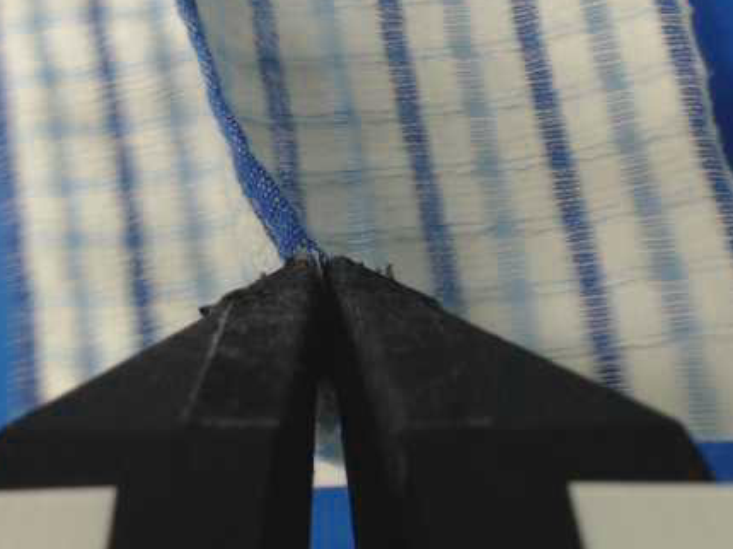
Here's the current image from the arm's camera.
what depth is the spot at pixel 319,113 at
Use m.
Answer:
0.235 metres, roughly.
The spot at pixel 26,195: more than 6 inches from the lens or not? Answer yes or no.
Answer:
yes
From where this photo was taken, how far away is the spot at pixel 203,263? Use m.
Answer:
I'd say 0.240 metres.
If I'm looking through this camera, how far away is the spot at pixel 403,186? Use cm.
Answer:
Roughly 23.1 centimetres.
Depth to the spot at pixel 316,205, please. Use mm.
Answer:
231 millimetres.
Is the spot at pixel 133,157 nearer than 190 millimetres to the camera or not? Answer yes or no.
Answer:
no
